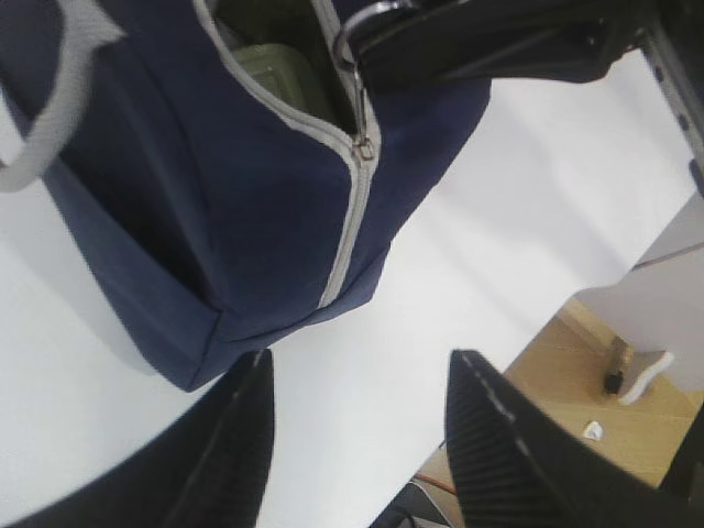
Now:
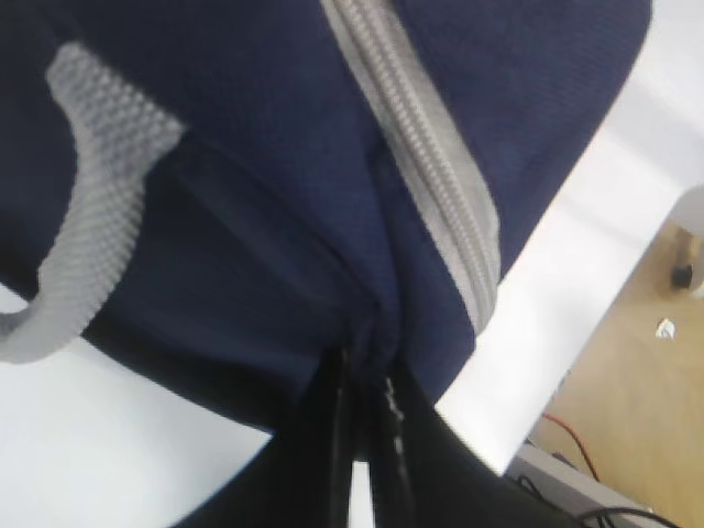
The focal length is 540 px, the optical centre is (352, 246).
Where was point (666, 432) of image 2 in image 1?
out of view
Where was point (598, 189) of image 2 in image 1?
[501, 272]
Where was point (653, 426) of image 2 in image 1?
hidden
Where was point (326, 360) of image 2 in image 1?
on the gripper
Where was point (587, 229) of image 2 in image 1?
[487, 303]
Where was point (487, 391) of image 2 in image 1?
[382, 422]
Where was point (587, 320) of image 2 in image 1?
hidden
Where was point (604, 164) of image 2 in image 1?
[509, 253]
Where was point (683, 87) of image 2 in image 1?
[585, 202]
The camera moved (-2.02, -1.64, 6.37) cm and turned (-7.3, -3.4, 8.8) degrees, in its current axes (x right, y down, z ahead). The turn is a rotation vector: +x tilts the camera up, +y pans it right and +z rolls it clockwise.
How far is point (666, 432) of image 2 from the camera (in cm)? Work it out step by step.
In image 1: out of view, so can't triangulate
Estimated depth ≈ 144.5 cm
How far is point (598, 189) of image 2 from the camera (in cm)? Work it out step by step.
In image 1: (501, 272)
Lens distortion: small
With the camera's turn undone = (501, 272) rotated by (7.3, 3.4, -8.8) degrees = (534, 177)
Shift in x = 534 − 598 = -64 px
Pixels from centre = 534 − 352 = 182 px
Depth = (focal length × move right − pixels from centre × move ahead) / shift = (540 × (-2.02) − 182 × 6.37) / (-64) = (-1090.8 − 1159.34) / (-64) = -2250.14 / (-64) = 35.2 cm
